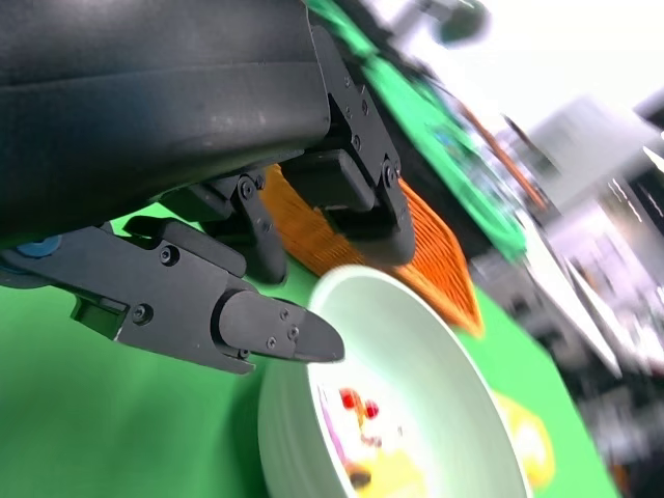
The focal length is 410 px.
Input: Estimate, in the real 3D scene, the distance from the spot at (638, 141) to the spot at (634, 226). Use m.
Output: I'd say 3.94 m.
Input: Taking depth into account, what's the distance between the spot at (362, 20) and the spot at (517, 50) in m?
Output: Looks like 0.89 m.
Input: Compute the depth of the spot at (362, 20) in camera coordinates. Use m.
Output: About 1.04 m.
